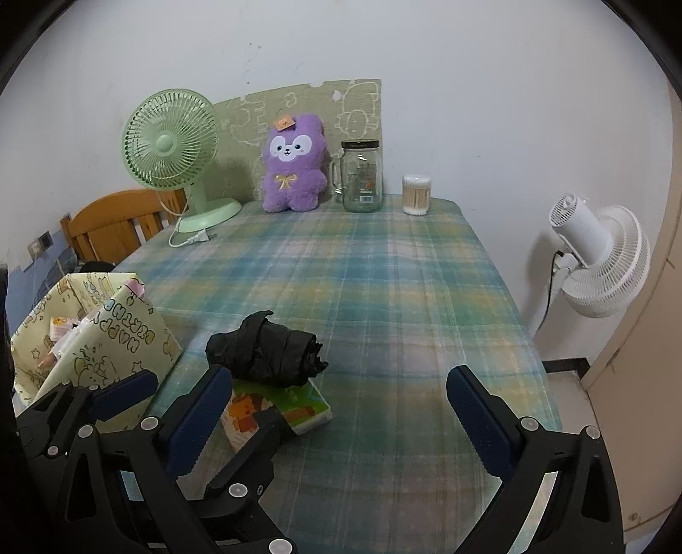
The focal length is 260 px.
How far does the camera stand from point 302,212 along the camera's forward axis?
51.8 cm

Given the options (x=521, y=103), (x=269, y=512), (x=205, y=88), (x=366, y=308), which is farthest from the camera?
(x=205, y=88)

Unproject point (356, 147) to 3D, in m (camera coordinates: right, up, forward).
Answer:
(0.032, 0.258, 0.413)

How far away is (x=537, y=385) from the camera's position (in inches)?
6.66

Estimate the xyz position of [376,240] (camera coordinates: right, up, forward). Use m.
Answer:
(0.057, 0.079, 0.388)

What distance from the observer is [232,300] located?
0.971 ft

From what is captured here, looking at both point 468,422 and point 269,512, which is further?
point 269,512

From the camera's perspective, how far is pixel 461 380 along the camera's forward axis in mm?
97

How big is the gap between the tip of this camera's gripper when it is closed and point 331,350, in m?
0.100

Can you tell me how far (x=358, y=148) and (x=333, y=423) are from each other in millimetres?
427

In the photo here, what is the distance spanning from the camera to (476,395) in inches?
3.30

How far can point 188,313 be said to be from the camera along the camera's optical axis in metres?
0.281

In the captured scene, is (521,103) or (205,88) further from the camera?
(205,88)

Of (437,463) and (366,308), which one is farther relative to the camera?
(366,308)

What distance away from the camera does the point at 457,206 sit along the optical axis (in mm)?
515

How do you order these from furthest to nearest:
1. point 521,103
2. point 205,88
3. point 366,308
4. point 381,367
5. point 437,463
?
point 205,88, point 521,103, point 366,308, point 381,367, point 437,463

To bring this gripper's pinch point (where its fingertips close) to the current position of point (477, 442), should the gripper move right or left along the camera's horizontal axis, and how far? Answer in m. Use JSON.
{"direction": "right", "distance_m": 0.049}

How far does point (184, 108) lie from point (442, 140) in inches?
20.86

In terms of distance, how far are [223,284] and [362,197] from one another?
0.295 metres

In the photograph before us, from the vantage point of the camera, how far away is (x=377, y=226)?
1.419 feet

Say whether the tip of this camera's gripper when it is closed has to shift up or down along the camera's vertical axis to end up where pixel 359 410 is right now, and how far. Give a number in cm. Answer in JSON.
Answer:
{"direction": "down", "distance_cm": 5.0}

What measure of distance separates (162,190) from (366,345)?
0.505 m

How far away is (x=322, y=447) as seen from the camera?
0.157 m

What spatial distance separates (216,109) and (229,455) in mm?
696

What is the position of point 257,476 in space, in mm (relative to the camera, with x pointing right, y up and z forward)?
(-33, -74, 84)

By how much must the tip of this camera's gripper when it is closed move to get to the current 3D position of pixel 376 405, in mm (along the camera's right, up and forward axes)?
(27, -47, 52)

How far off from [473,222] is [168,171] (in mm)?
687
